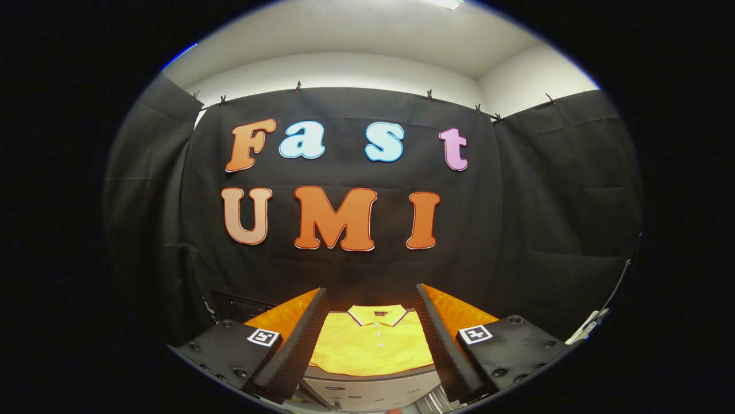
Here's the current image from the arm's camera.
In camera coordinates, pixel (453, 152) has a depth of 93 cm.
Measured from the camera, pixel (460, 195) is 92 cm away.
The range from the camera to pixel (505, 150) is 93 cm.
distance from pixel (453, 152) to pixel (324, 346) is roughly 110 cm
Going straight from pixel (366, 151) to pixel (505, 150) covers 90 cm.
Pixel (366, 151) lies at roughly 86 cm from the camera.
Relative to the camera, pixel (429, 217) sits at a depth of 88 cm.
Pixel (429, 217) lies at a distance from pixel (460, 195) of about 23 cm.
